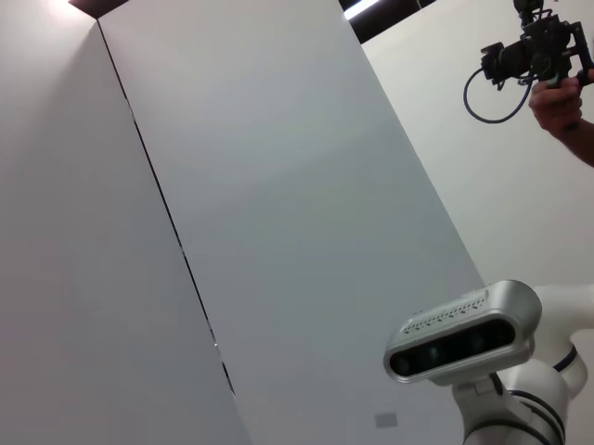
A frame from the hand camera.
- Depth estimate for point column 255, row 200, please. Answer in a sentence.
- In camera coordinates, point column 255, row 200 has a depth of 92 centimeters.
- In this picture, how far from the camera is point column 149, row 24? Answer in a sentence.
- From the viewpoint of this photo, point column 149, row 24 is 103 centimeters away.
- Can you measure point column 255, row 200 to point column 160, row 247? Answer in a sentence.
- The estimated distance from point column 160, row 247 to point column 255, row 200 is 17 centimeters.
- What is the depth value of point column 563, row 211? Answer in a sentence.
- Along the camera's viewing axis, point column 563, row 211 is 221 centimeters out.
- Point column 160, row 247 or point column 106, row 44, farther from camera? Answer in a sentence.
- Between point column 160, row 247 and point column 106, row 44, the one lying at greater depth is point column 106, row 44.
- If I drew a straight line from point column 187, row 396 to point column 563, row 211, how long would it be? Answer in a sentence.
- A straight line from point column 187, row 396 to point column 563, row 211 would be 187 centimeters long.
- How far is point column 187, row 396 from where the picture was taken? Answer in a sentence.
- Point column 187, row 396 sits 80 centimeters from the camera.
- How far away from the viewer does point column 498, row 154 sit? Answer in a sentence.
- The range from the camera to point column 498, row 154 is 233 centimeters.
